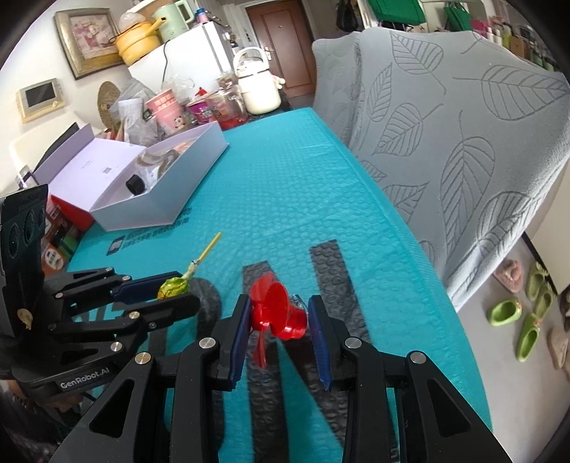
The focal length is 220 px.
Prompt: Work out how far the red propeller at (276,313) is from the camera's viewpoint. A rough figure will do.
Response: Around 10 centimeters.

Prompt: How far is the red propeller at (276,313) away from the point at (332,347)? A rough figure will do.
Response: Around 3 centimeters.

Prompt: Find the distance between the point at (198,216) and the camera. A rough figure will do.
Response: Around 26 centimeters.

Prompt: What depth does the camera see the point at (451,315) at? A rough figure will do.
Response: Around 10 centimeters.

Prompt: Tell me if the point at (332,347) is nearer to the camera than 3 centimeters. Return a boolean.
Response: False

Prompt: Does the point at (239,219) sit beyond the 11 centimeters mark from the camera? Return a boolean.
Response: True

